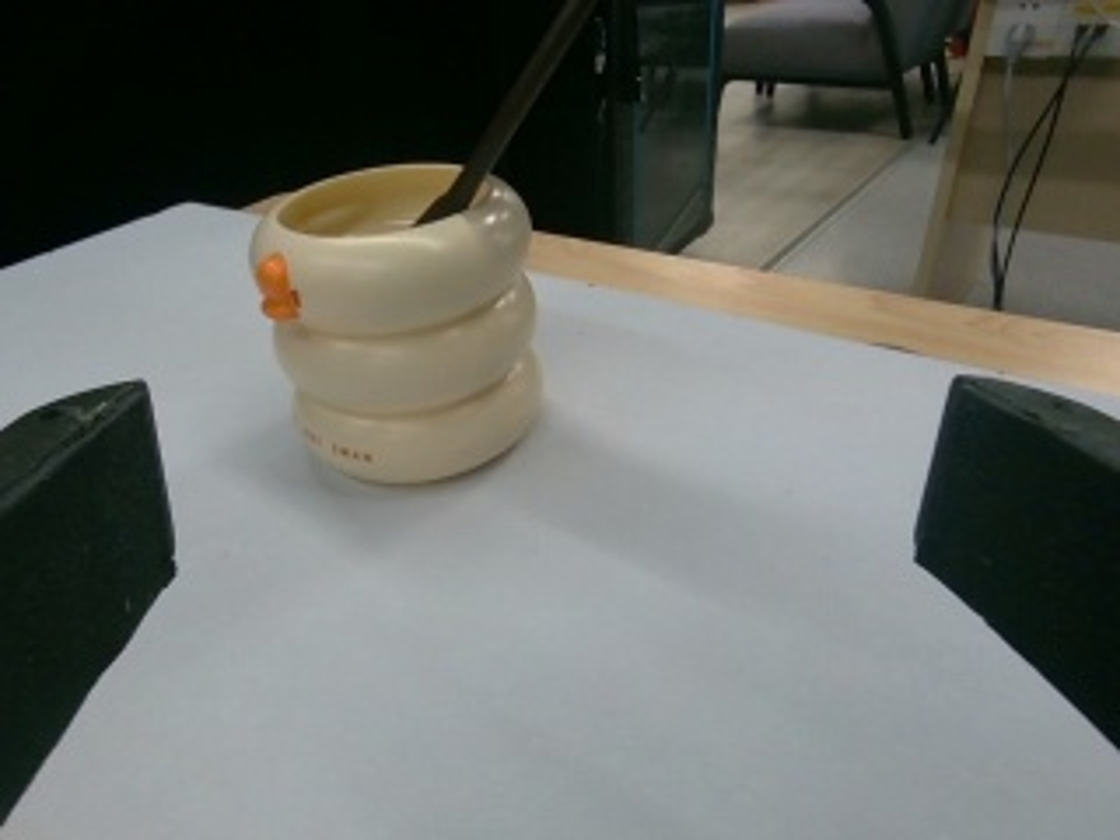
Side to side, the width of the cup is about 9.5 centimetres.
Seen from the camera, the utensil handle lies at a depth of 23.9 centimetres.
